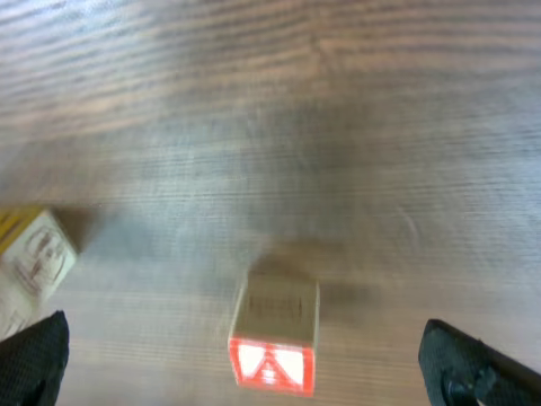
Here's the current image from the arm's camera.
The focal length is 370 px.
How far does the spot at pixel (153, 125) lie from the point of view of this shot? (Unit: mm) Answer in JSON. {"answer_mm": 112}
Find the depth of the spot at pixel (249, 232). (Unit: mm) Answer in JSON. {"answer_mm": 134}
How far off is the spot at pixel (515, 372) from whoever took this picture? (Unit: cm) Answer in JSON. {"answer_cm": 6.9}
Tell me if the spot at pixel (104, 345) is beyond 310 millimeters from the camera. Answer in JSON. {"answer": false}
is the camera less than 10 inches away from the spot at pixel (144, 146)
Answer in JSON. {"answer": true}
